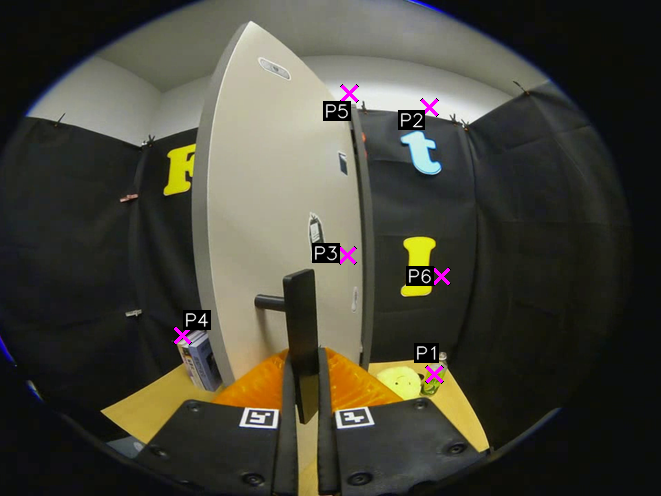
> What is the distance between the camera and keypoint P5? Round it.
About 109 cm from the camera.
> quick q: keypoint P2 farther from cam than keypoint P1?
yes
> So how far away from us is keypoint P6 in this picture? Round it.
106 cm from the camera.
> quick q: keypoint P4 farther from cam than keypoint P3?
yes
